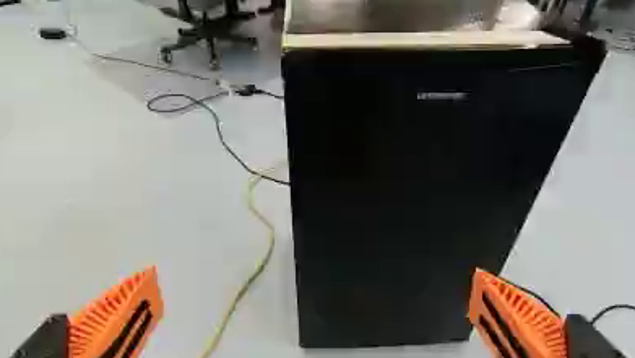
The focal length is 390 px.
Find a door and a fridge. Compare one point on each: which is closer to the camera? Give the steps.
Door: at (382, 139), depth ≈ 61.3 cm
Fridge: at (429, 197), depth ≈ 69.8 cm
Depths: 61.3 < 69.8
Closer to the camera: door
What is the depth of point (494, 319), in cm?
15.7
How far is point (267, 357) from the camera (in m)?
1.000
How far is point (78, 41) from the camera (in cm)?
285.4
